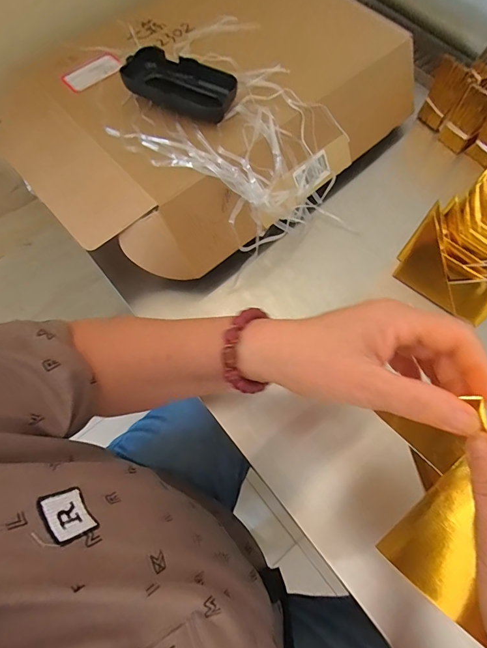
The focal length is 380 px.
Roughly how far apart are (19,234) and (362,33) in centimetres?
56.6

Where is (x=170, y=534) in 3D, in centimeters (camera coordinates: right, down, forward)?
(-5.0, 14.5, 26.0)

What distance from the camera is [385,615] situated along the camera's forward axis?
0.378 metres

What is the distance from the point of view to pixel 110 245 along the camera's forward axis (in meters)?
0.366

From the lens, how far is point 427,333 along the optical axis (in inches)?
8.63

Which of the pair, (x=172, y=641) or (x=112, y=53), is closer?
(x=172, y=641)

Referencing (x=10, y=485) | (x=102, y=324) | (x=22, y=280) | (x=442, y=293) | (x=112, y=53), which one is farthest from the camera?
(x=22, y=280)

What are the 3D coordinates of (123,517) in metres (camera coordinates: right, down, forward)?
(-0.076, 0.123, 0.241)

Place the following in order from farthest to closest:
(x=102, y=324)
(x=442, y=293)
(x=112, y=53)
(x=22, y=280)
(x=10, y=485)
(x=22, y=280) → (x=112, y=53) → (x=442, y=293) → (x=102, y=324) → (x=10, y=485)

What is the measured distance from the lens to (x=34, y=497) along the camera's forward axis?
205mm

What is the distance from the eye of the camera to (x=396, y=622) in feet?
1.212

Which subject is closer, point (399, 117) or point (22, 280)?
point (399, 117)

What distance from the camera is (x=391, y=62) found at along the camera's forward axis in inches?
16.23

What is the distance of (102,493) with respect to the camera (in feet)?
0.800

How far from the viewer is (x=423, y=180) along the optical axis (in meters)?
0.508

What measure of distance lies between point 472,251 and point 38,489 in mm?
417

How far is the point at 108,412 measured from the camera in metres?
0.339

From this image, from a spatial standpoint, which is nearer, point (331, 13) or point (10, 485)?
point (10, 485)

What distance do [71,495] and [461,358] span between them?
0.243 m

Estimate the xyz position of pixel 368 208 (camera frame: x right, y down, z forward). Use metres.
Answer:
(0.162, -0.151, 0.492)

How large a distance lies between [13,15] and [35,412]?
0.457 metres

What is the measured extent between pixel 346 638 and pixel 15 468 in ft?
1.388

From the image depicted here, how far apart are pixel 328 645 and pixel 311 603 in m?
0.073
